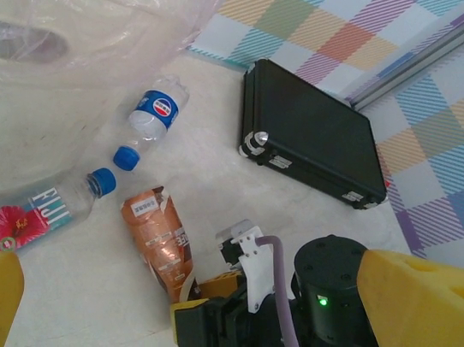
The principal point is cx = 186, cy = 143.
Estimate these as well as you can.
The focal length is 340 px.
1. In the camera frame (x right, y up, z backward), what are the coordinates of the bottle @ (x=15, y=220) if the origin is placed at the point where the gripper's fingertips meet? Use metres.
-0.157, -0.036, -0.213
2. Give the blue label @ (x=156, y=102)'s location relative to the fingertip point as (x, y, z) in metres; axes follow the camera with x right, y up, z backward.
-0.042, 0.090, -0.364
